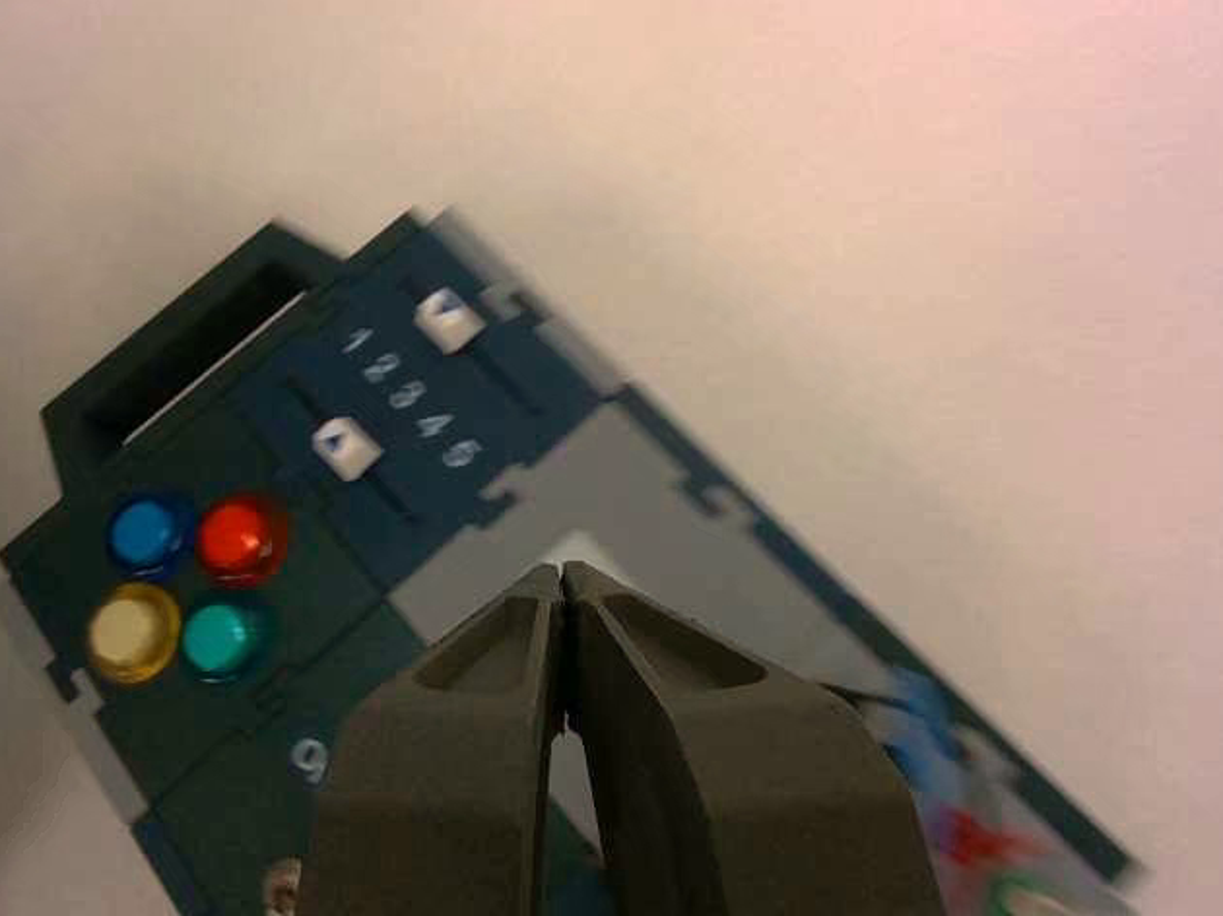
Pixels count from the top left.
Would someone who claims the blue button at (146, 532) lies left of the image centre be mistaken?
no
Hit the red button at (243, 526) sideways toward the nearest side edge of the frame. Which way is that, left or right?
left
